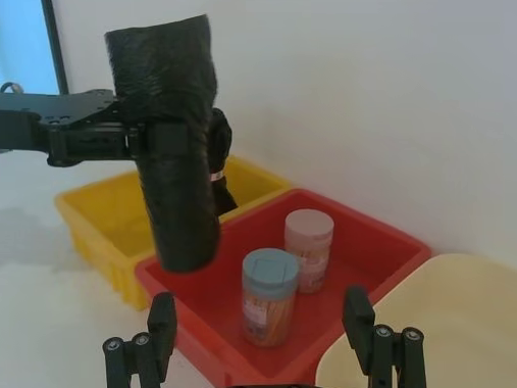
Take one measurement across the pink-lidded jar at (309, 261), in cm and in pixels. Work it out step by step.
Actual span: about 8.8 cm
Edge pixels: (309, 209), (309, 292)
Span in the image = 292 - 209 = 83 px
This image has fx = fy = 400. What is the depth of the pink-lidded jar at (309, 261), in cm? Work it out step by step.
Distance from the camera = focal length * actual span / span in the image = 400 * 8.8 / 83 = 42.4 cm
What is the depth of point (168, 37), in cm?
21.4
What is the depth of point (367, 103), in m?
0.408
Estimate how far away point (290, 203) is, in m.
0.483
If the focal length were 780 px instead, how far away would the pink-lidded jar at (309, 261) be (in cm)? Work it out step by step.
Distance from the camera = focal length * actual span / span in the image = 780 * 8.8 / 83 = 82.7 cm
